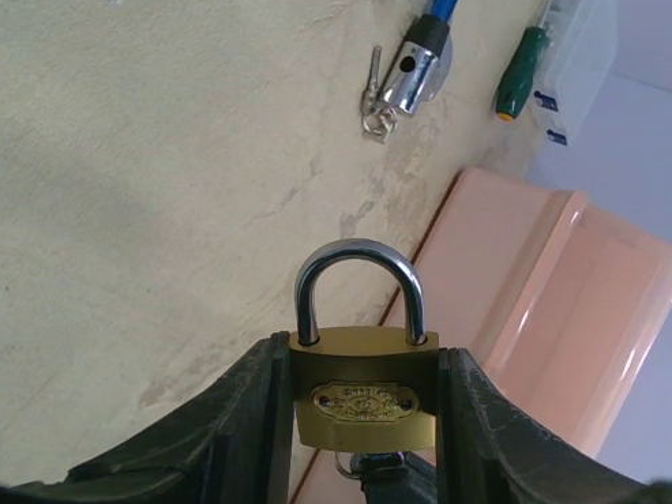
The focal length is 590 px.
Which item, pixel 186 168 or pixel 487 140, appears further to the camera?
pixel 487 140

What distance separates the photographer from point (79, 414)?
27.8 cm

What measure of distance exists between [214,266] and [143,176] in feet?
0.246

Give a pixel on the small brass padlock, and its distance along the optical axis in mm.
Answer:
[364, 399], 131 mm

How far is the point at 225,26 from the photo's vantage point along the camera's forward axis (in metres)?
0.248

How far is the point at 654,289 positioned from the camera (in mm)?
441

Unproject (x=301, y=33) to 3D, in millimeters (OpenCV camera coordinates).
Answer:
(-16, -105, 287)

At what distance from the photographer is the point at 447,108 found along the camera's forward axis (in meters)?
0.462

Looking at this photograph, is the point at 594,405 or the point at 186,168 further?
the point at 594,405

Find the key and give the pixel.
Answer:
(357, 462)

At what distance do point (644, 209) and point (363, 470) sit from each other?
71.9 cm

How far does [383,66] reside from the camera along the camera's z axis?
0.358 metres

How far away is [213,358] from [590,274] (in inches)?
11.94

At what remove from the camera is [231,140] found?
0.917 feet

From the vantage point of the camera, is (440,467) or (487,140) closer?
(440,467)

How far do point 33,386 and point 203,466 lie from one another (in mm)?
204

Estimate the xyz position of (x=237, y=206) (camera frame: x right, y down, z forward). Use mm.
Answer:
(-49, -23, 305)

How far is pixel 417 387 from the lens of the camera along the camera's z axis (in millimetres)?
131

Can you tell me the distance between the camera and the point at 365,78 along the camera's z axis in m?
0.348
